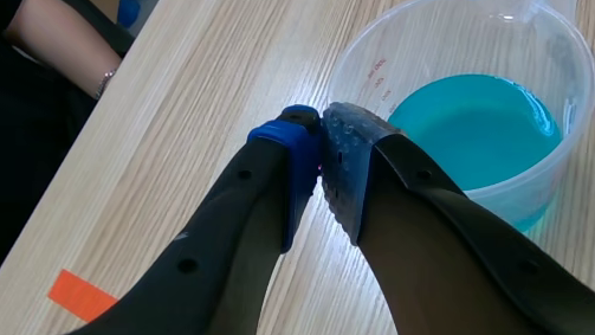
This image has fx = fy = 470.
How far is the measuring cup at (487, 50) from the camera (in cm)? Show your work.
True size ~ 8.2 cm
Edge pixels: (415, 0), (589, 121)
Apparent size = sqrt((589 - 415)**2 + (121 - 0)**2) = 212 px
Distance = focal length * true size / apparent size = 470 * 8.2 / 212 = 18.2 cm
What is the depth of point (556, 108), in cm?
19.1
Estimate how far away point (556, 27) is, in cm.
16.9
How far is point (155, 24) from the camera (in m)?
0.423
